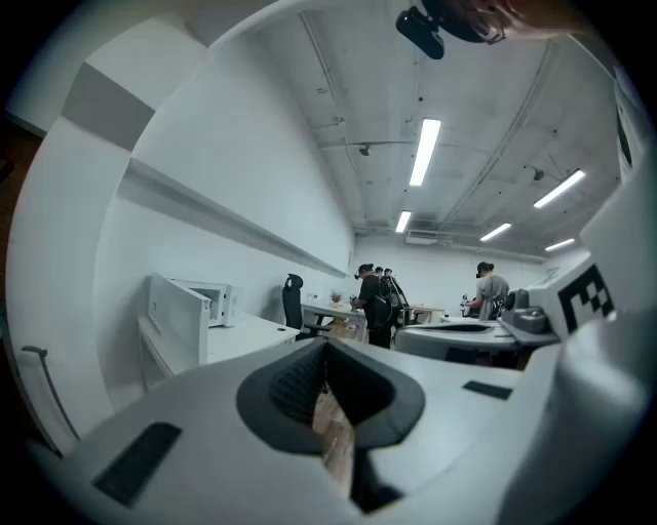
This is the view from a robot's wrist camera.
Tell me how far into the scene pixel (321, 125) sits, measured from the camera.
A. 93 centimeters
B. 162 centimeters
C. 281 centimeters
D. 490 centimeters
B
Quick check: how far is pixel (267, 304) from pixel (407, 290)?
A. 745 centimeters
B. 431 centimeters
B
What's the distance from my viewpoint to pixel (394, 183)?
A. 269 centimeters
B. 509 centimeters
A
